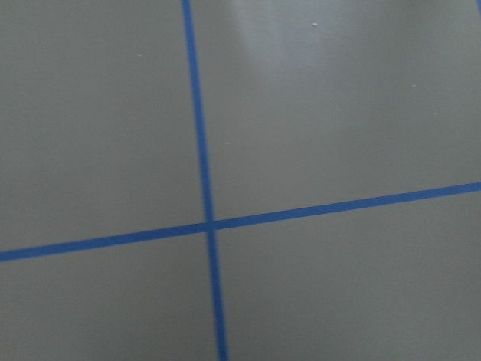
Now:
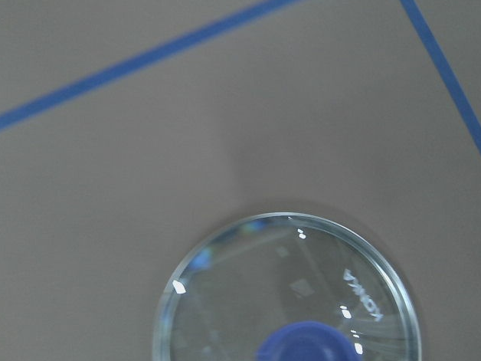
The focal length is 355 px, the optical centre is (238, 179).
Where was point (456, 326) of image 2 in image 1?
out of view
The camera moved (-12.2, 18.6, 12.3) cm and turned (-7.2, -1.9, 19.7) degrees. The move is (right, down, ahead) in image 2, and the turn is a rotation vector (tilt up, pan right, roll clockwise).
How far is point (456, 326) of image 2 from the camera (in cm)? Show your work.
Same point in image 1: out of view, so can't triangulate
Estimated depth ≈ 24.4 cm
